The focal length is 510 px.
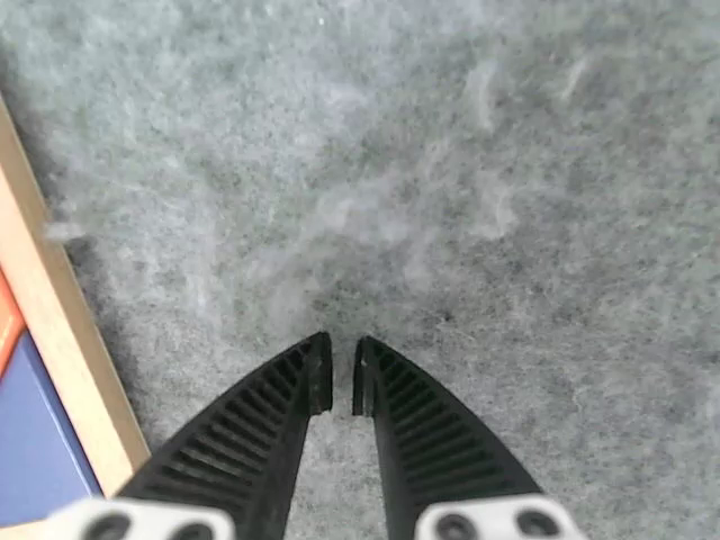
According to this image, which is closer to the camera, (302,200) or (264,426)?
(264,426)

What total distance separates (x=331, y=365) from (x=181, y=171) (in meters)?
0.058

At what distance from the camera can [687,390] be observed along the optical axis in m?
0.128

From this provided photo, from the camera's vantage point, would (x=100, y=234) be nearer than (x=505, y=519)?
No

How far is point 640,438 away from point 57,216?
0.509 feet

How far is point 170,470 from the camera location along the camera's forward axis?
0.083 m

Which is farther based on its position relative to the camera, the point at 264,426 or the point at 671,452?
the point at 671,452

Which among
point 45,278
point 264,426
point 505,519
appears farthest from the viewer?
point 45,278

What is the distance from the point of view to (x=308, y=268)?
0.123 m

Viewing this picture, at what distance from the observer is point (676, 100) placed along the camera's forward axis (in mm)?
110

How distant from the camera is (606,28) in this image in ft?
0.350

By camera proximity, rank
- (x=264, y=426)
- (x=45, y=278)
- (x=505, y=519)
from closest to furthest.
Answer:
(x=505, y=519) → (x=264, y=426) → (x=45, y=278)

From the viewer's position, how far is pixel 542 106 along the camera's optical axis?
0.365 ft

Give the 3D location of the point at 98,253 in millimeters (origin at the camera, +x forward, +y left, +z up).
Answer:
(125, 62, 3)

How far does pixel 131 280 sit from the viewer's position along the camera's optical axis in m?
0.127

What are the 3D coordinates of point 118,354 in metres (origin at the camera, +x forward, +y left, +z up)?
(0.132, 0.061, -0.023)

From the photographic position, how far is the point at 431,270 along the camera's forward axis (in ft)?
0.400

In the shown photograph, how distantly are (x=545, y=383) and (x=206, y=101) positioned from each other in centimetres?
10.5

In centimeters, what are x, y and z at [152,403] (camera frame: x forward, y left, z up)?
(13.5, 5.3, -3.7)

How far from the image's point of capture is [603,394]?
0.423 ft

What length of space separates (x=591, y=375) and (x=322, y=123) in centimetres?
9.0

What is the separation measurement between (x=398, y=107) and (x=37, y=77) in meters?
0.081

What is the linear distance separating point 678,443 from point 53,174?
0.169 meters
